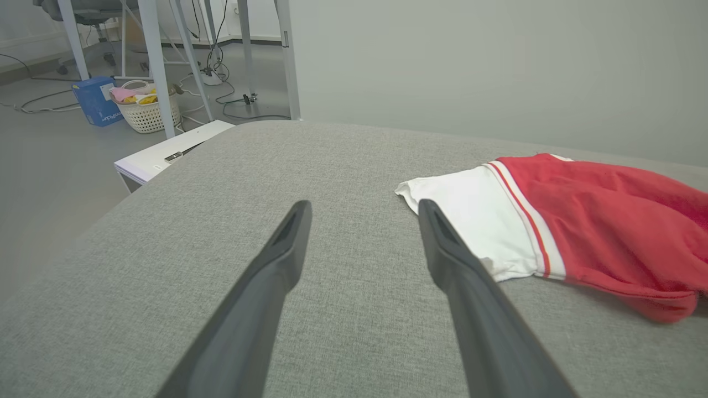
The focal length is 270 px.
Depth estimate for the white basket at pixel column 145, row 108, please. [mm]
It's 1098mm away.
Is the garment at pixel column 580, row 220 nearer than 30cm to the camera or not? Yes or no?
Yes
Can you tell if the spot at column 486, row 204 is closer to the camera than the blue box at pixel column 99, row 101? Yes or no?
Yes
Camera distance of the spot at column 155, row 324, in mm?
About 179mm from the camera.
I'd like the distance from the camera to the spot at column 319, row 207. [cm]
Close to 27cm.
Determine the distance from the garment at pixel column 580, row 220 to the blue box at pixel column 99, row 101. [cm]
It's about 170cm.
